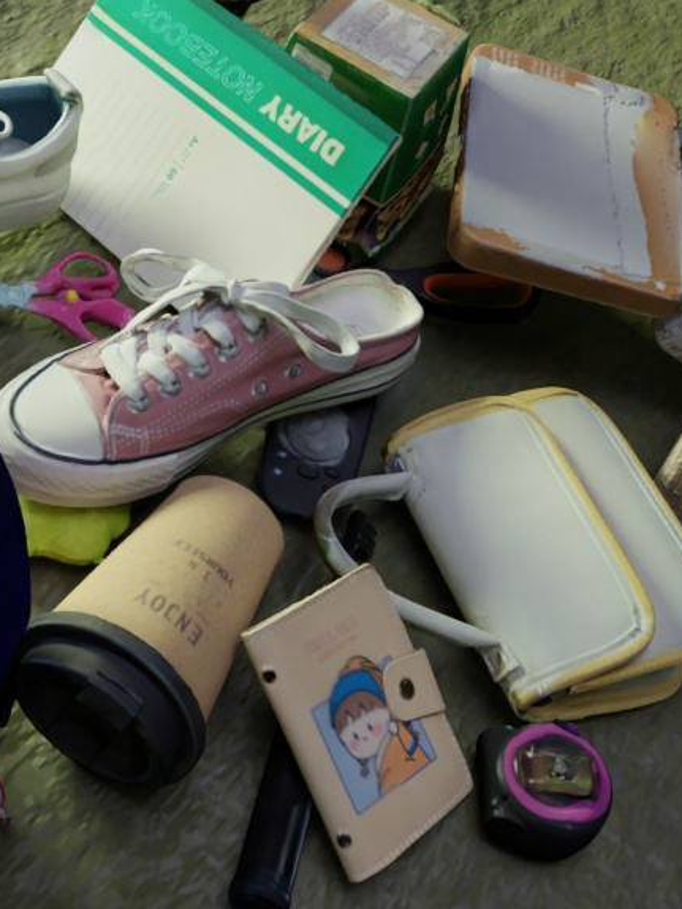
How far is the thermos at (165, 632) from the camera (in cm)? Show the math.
Edges: (220, 476), (98, 778)
Real span across the line of sight ≈ 14.4 cm
Apparent span = √((220 - 98)² + (778 - 476)²) = 326 px
Focal length ≈ 1450 px
Distance = focal length · real span / apparent span = 1450 · 14.4 / 326 = 64.0 cm
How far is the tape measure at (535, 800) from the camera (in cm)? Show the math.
Edges: (543, 723), (543, 862)
Real span across the line of sight ≈ 6.2 cm
Apparent span = 862 - 723 = 139 px
Distance = focal length · real span / apparent span = 1450 · 6.2 / 139 = 64.7 cm
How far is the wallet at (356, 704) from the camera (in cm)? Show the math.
Edges: (310, 595), (419, 839)
Real span across the line of sight ≈ 11.8 cm
Apparent span = √((419 - 310)² + (839 - 595)²) = 267 px
Distance = focal length · real span / apparent span = 1450 · 11.8 / 267 = 64.1 cm
